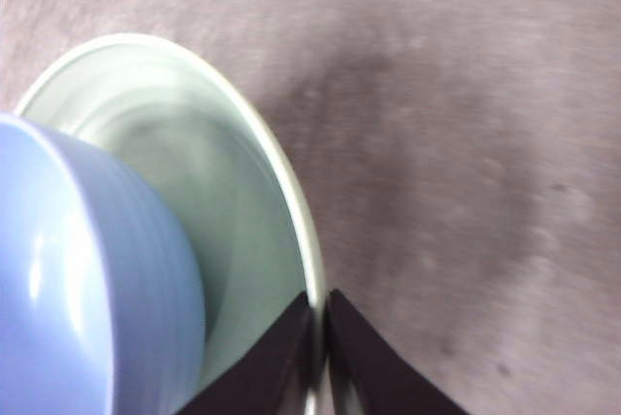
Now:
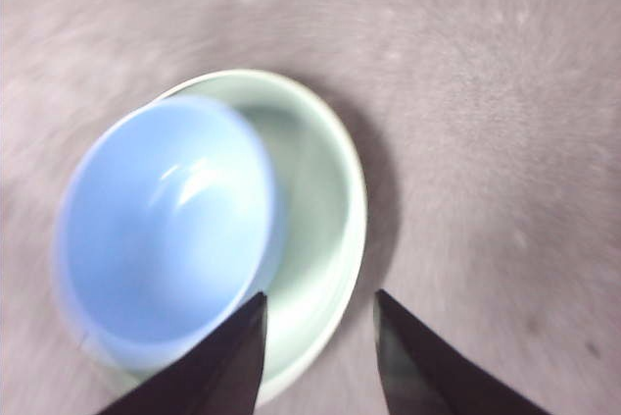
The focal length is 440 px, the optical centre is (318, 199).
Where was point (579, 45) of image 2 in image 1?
[468, 60]
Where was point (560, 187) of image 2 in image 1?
[461, 205]
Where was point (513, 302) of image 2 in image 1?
[427, 327]
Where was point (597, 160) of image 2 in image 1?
[492, 173]
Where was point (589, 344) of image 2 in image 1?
[499, 365]
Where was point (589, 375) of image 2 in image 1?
[502, 397]
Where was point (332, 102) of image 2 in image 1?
hidden
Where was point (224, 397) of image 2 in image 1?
on the gripper
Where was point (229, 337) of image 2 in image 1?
on the gripper
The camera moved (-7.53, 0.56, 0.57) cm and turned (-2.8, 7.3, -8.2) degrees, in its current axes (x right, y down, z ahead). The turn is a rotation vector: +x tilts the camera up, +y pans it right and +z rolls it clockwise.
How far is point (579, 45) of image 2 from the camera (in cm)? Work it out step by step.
Match in image 1: (468, 60)
Lens distortion: small
Without the rotation = (468, 60) rotated by (2.8, -7.3, 8.2) degrees = (429, 60)
Shift in x = 429 - 579 = -150 px
Pixels from centre = 429 - 318 = 111 px
Depth = (focal length * move right - pixels from centre * move ahead) / shift = (440 * (-7.53) - 111 * 0.57) / (-150) = (-3313.2 - 63.27) / (-150) = -3376.47 / (-150) = 22.5 cm
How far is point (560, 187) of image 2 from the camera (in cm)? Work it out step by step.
Match in image 1: (461, 205)
Lens distortion: small
Without the rotation = (461, 205) rotated by (2.8, -7.3, 8.2) degrees = (401, 199)
Shift in x = 401 - 560 = -159 px
Pixels from centre = 401 - 318 = 83 px
Depth = (focal length * move right - pixels from centre * move ahead) / shift = (440 * (-7.53) - 83 * 0.57) / (-159) = (-3313.2 - 47.31) / (-159) = -3360.51 / (-159) = 21.1 cm
